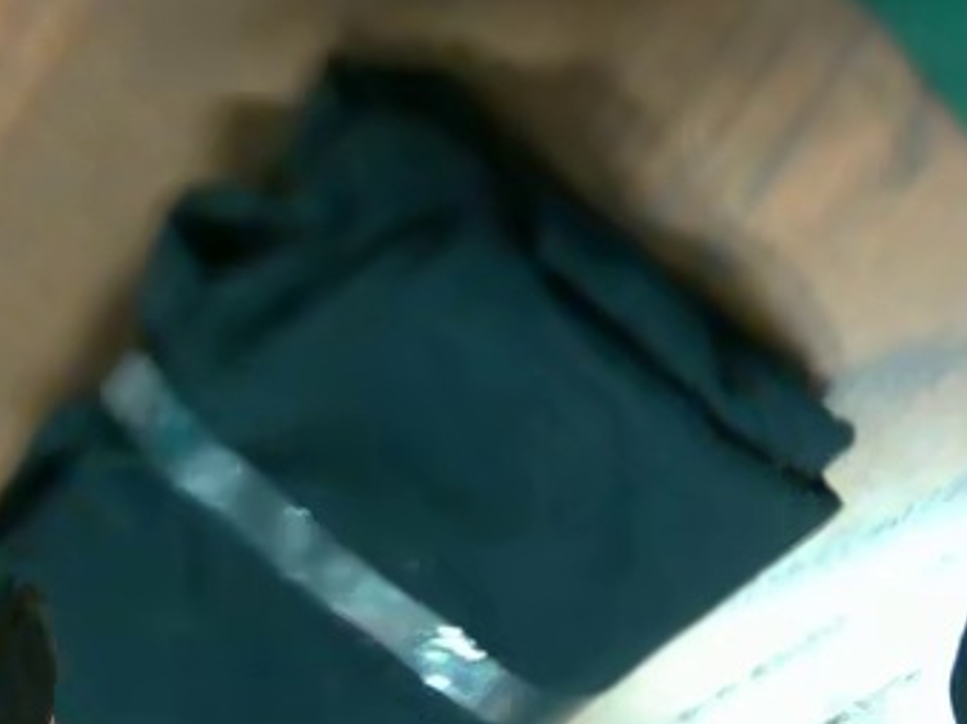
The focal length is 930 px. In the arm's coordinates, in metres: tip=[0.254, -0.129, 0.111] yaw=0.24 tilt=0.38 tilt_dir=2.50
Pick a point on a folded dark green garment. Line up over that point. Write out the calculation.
Folded dark green garment: at (483, 431)
Spot straight below the gripper: (616, 443)
Error right in the picture ≈ -0.026 m
Error up in the picture ≈ 0.002 m
Picture right, in the arm's axes = (cos(yaw), sin(yaw)) = (cos(0.24), sin(0.24)) = (0.971, 0.238)
Picture up, in the arm's axes = (-sin(yaw), cos(yaw)) = (-0.238, 0.971)
Move = error right · picture right + error up · picture up = -0.026 · (0.971, 0.238) + 0.002 · (-0.238, 0.971) = (-0.026, -0.004) m
New position = tip + move = (0.254, -0.129) + (-0.026, -0.004) = (0.228, -0.133) m
Distance to move = √((-0.026)² + (-0.004)²) = 0.026 m
Lined up before the move (within 0.02 m)? 0.026 ≥ 0.02, so no
